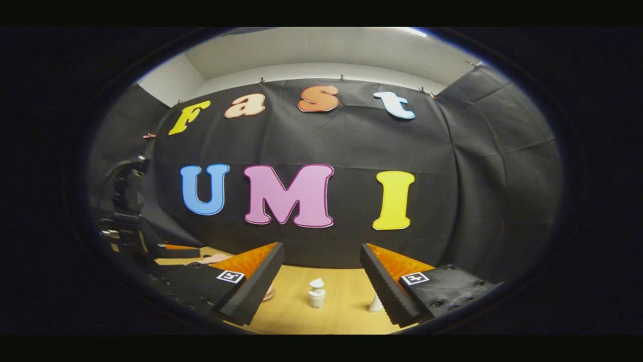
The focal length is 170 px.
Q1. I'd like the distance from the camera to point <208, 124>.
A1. 64.8 centimeters

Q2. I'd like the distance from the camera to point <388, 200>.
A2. 60.6 centimeters

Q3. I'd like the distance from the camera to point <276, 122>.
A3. 68.2 centimeters

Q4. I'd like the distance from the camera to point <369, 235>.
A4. 60.0 centimeters

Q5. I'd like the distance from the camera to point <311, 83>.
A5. 74.5 centimeters

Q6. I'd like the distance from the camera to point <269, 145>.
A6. 66.8 centimeters

